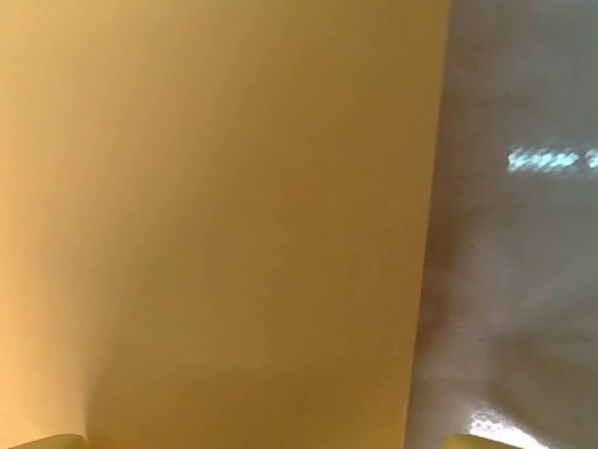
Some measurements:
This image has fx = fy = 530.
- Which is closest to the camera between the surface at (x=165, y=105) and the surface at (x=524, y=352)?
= surface at (x=165, y=105)
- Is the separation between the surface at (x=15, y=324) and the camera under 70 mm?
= Nope.
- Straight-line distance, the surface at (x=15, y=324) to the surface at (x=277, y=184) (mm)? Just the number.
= 52
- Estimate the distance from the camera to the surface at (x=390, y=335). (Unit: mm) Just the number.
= 86
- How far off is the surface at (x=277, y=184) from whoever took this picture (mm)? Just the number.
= 77
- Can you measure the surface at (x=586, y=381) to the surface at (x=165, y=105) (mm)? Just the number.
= 85
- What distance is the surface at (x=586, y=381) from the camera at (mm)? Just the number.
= 94
